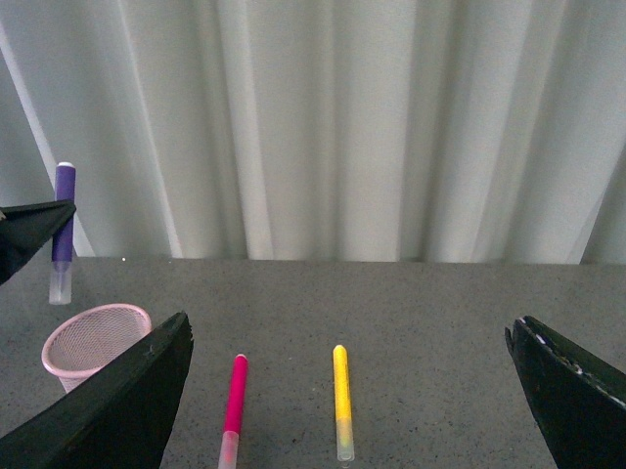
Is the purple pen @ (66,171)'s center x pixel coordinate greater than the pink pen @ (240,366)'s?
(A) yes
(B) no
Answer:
B
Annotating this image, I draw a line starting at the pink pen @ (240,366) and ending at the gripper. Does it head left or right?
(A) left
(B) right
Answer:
B
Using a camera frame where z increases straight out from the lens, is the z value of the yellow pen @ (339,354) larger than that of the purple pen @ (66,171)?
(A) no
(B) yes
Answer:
B
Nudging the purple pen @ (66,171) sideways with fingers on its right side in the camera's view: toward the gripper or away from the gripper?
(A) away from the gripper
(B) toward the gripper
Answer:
A
